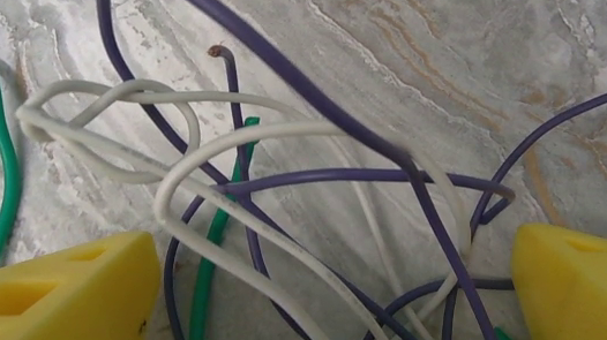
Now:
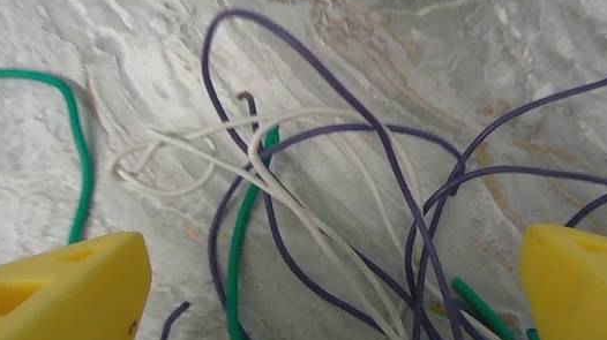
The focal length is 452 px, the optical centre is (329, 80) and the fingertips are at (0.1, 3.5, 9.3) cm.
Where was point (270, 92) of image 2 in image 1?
[250, 74]
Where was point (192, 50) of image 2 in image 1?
[151, 21]
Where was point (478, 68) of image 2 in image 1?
[521, 42]
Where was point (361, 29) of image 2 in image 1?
out of view
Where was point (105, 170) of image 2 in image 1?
[35, 176]
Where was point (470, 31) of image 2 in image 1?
out of view
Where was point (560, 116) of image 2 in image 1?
out of view
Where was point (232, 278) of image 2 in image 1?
[197, 324]
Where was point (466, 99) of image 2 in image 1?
[507, 83]
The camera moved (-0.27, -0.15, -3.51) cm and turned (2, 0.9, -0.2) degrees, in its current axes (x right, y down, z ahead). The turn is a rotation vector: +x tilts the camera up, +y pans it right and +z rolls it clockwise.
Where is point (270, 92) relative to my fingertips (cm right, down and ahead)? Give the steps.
Match in image 1: (250, 74)
Lens distortion: small
Corrected for the turn = (250, 74) rotated by (-2, -0.9, 0.2) degrees = (243, 89)
Shift in x = 243 - 270 = -27 px
Pixels from centre = 243 - 329 = -86 px
Depth = (focal length * move right - pixels from centre * move ahead) / shift = (452 * (-0.27) - (-86) * (-3.51)) / (-27) = (-122.04 - 301.86) / (-27) = -423.9 / (-27) = 15.7 cm
Right of the camera = (x - centre x) * depth / focal length = (270 - 329) * 15.7 / 452 = -2.0 cm
Down from the camera = (y - centre y) * depth / focal length = (92 - 80) * 15.7 / 452 = 0.4 cm
From the fingertips = (right, down, depth) - fingertips = (-2.0, 0.4, 15.7) - (0.1, 3.5, 9.3) = (-2.1, -3.1, 6.4) cm
Between the fingers? no
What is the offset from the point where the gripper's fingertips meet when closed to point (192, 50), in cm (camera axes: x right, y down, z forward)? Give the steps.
Match in image 1: (151, 21)
Lens distortion: small
Corrected for the turn = (151, 21) rotated by (-2, -0.9, 0.2) degrees = (144, 36)
Shift in x = 144 - 192 = -48 px
Pixels from centre = 144 - 329 = -185 px
Depth = (focal length * move right - pixels from centre * move ahead) / shift = (452 * (-0.27) - (-185) * (-3.51)) / (-48) = (-122.04 - 649.35) / (-48) = -771.39 / (-48) = 16.1 cm
Right of the camera = (x - centre x) * depth / focal length = (192 - 329) * 16.1 / 452 = -4.9 cm
Down from the camera = (y - centre y) * depth / focal length = (50 - 80) * 16.1 / 452 = -1.1 cm
From the fingertips = (right, down, depth) - fingertips = (-4.9, -1.1, 16.1) - (0.1, 3.5, 9.3) = (-5.0, -4.6, 6.8) cm
Between the fingers? no
